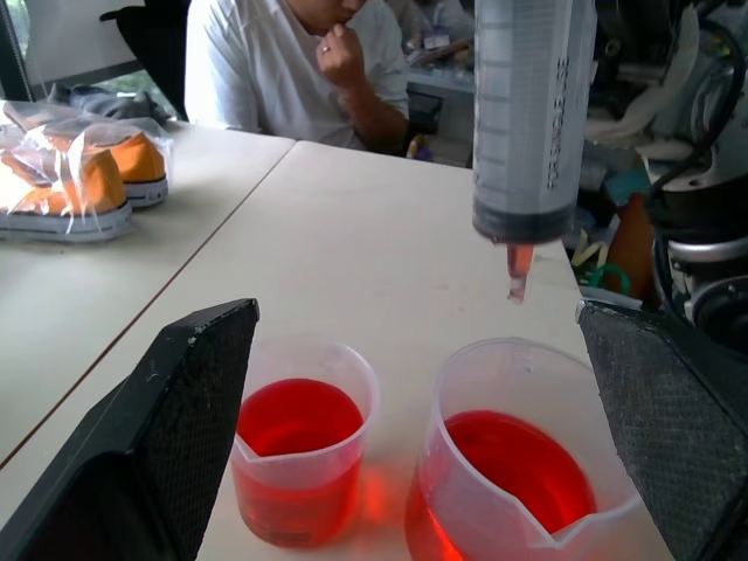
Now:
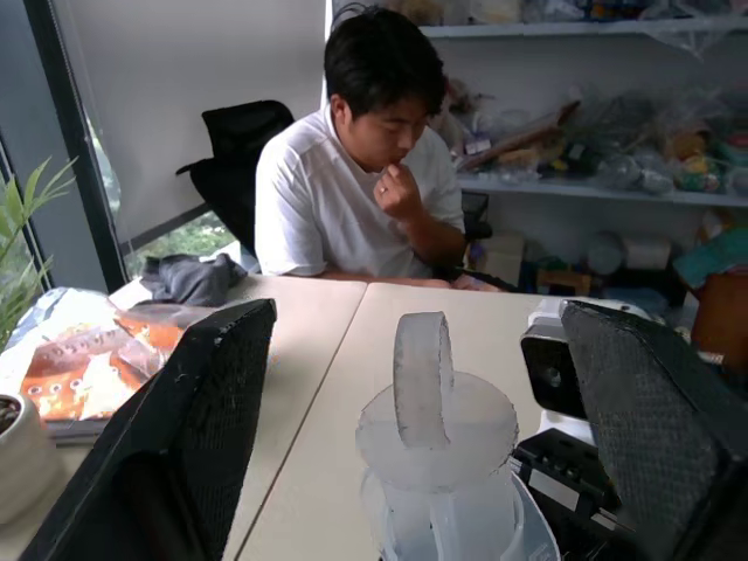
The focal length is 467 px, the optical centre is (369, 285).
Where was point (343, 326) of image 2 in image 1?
[263, 172]
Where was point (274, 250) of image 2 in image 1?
[204, 107]
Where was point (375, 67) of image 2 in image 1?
out of view
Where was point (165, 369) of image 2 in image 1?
on the gripper
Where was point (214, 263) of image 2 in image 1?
[133, 99]
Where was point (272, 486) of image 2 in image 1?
[169, 285]
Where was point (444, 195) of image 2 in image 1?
[390, 74]
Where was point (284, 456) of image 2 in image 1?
[184, 263]
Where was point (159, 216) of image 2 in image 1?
[80, 63]
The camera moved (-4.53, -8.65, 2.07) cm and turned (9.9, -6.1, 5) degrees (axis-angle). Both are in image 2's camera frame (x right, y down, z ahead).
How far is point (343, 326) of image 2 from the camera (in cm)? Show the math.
In image 1: (263, 172)
Lens distortion: small
Corrected for the turn = (263, 172) rotated by (-9.9, 6.1, -5) degrees = (311, 263)
Parallax in y = 263 − 326 = -63 px
Pixels from centre = 263 − 285 = -22 px
Depth = (focal length × move down − pixels from centre × move ahead) / parallax = (467 × (-8.65) − (-22) × 2.07) / (-63) = (-4039.55 − (-45.54)) / (-63) = -3994.01 / (-63) = 63.4 cm
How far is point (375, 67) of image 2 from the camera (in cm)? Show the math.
In image 1: out of view, so can't triangulate
Estimated depth ≈ 76.9 cm
